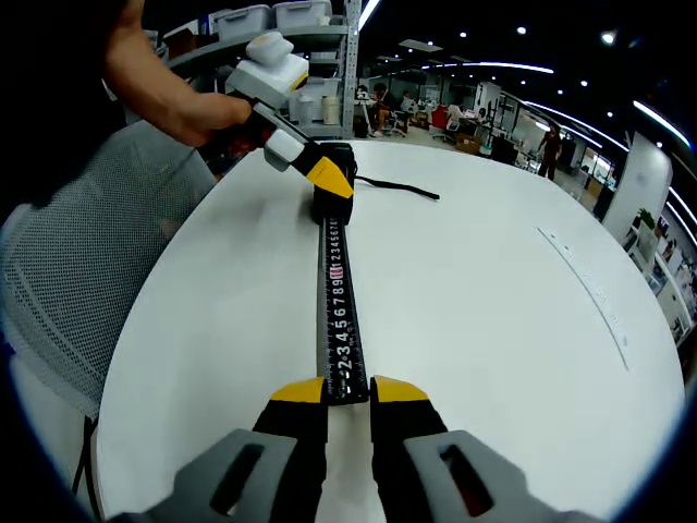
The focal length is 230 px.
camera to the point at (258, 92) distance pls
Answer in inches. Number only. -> 6.5
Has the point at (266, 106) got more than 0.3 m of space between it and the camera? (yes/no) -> no
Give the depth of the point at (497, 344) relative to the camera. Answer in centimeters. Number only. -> 15.4
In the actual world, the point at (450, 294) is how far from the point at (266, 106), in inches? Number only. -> 10.2
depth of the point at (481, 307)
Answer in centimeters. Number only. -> 18.2
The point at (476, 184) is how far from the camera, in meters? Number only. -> 0.412
